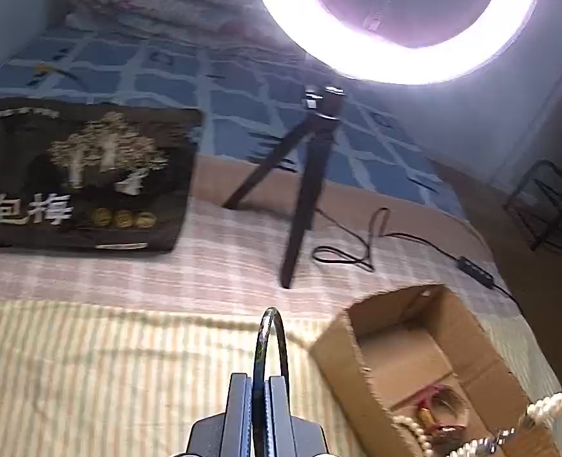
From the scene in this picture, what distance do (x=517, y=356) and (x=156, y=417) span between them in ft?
1.539

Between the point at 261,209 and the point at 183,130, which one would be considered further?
the point at 261,209

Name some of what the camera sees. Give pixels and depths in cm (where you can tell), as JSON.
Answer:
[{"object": "black snack bag", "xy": [65, 181], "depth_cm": 30.2}, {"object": "cardboard box", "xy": [478, 330], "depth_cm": 37.6}, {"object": "thin dark metal ring bangle", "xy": [270, 339]}, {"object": "small black tripod", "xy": [309, 183], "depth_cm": 38.9}]

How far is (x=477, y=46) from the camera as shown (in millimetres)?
310

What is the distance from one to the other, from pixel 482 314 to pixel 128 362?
46.6 cm

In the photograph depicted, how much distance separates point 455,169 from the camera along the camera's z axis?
2061mm

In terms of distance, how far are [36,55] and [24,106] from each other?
63.8cm

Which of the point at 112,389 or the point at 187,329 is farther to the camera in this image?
the point at 187,329

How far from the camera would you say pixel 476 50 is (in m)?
0.313

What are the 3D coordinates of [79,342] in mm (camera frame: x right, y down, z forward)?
(-158, 86, 274)

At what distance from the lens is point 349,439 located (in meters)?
0.296

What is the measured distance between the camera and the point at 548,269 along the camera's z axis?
1.643 metres

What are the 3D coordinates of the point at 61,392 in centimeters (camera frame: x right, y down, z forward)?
(-16.0, 11.5, 24.0)

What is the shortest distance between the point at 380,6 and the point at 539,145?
2.225 meters

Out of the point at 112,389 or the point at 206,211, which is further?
the point at 206,211

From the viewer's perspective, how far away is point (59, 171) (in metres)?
0.295

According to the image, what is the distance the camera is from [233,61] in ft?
3.203

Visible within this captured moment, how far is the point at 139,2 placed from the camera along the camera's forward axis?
866mm
